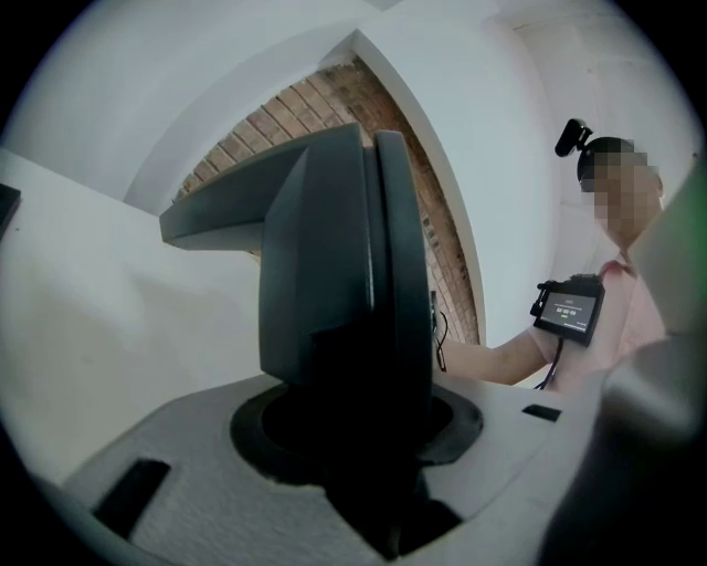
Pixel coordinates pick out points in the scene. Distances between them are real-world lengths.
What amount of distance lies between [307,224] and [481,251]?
0.895 m

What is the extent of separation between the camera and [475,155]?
0.465 metres

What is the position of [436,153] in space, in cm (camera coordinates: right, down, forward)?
(29.5, -45.0, 46.7)

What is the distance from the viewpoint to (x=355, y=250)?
6.6 cm

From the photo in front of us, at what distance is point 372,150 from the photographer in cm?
7.4

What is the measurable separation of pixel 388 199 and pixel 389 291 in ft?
0.132

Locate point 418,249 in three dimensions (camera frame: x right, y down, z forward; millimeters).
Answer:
(26, -12, 63)

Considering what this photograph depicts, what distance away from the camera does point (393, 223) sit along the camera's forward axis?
6.7 centimetres

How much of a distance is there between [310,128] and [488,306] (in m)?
1.377

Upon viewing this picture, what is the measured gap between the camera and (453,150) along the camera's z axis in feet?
1.440

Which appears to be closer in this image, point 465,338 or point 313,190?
point 313,190

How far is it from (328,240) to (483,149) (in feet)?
2.733

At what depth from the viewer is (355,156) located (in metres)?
0.070

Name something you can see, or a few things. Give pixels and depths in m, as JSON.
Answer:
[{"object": "telephone", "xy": [337, 299], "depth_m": 0.066}]

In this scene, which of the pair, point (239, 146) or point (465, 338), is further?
point (465, 338)

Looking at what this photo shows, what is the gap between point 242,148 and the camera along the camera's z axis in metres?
0.379

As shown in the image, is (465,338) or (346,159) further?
(465,338)

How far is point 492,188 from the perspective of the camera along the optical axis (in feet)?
1.806
